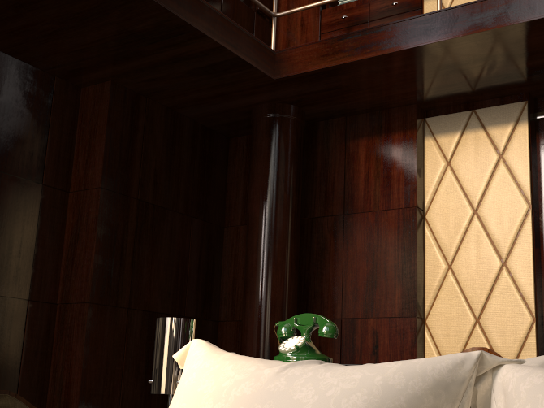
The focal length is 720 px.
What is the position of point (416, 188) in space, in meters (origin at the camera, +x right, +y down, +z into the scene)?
(0.80, -0.08, 3.98)

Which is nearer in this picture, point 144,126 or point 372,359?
point 372,359

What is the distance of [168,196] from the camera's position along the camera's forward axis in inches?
169

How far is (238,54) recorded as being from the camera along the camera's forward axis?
11.9ft

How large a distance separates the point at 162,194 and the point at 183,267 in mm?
457

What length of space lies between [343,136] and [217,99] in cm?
78

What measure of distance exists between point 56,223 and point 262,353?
4.28 ft

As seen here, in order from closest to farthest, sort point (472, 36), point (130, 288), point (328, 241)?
1. point (472, 36)
2. point (130, 288)
3. point (328, 241)

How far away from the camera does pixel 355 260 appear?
4.09 metres

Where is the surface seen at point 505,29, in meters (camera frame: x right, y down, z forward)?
(1.05, -0.79, 3.22)

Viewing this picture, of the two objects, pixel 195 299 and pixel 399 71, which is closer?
pixel 399 71

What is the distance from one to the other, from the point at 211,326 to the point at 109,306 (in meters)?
0.85

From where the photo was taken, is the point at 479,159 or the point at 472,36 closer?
the point at 472,36

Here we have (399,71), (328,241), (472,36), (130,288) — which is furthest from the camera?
(328,241)

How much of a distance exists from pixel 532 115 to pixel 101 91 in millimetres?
2365

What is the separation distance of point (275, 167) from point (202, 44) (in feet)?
2.93

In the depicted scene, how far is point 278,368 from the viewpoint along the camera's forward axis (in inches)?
37.5

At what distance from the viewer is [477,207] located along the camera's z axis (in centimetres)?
386

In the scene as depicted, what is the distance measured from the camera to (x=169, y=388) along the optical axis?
169cm

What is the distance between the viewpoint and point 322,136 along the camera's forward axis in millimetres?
4419

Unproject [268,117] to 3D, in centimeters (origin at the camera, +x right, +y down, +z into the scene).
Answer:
(-2, -50, 421)

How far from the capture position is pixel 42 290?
3.79 metres

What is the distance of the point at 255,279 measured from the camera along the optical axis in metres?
3.99
